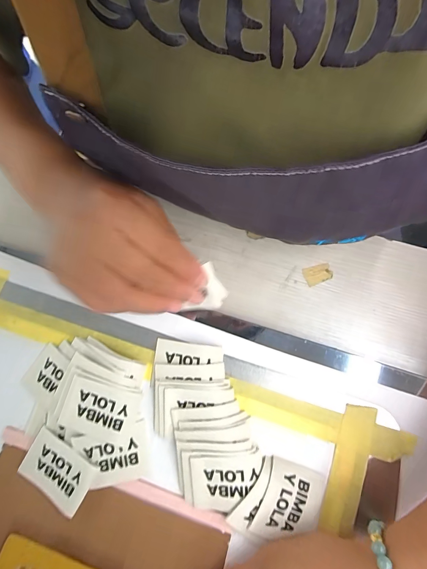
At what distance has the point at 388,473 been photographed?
23.7 centimetres

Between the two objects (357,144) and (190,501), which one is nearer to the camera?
(357,144)

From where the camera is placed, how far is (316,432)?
24.1 centimetres

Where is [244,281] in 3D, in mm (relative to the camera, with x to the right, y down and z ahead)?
(29, -3, 290)

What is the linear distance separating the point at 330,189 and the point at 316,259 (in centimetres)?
13.4

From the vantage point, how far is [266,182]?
0.530ft

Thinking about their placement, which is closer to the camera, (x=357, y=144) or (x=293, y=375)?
(x=357, y=144)

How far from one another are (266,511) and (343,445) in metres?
0.07

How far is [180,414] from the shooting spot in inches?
9.46

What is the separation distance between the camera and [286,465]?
0.23m

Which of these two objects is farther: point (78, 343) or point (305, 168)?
point (78, 343)

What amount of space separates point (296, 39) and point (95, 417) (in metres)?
0.27

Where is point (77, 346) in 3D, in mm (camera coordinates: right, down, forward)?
(-112, 51, 258)

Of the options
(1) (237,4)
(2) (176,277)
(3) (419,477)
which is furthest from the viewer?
(3) (419,477)

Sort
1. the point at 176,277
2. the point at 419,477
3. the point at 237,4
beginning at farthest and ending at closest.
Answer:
the point at 419,477 > the point at 176,277 > the point at 237,4

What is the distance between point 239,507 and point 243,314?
0.478ft

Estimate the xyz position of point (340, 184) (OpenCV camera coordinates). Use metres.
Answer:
(0.067, -0.052, 0.163)

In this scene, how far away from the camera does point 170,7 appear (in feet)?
0.50

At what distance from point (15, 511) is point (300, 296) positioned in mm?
289

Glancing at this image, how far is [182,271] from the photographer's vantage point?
0.674 feet

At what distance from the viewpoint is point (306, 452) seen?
0.778 ft

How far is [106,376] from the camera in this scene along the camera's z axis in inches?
9.54

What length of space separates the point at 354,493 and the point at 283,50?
11.35 inches
